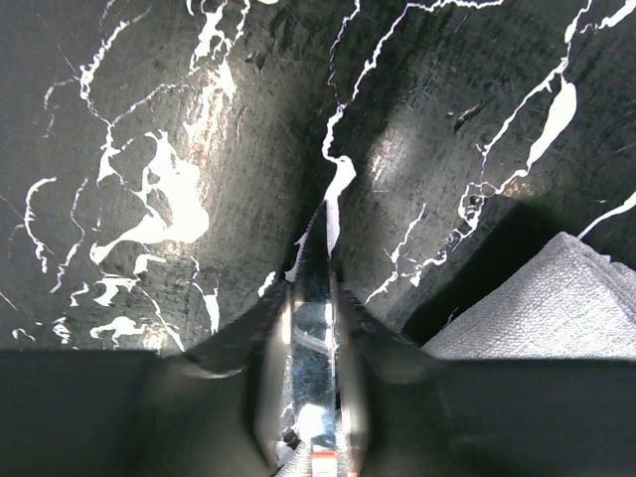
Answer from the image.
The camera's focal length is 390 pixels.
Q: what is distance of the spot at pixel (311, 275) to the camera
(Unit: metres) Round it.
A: 0.14 metres.
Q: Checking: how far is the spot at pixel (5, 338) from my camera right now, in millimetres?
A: 162 millimetres.
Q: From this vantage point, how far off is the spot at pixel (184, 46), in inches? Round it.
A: 4 inches.
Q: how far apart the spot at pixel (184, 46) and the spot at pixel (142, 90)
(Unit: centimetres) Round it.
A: 2 centimetres.
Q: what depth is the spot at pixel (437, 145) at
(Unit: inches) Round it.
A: 5 inches.
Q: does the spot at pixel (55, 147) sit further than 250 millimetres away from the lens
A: No.
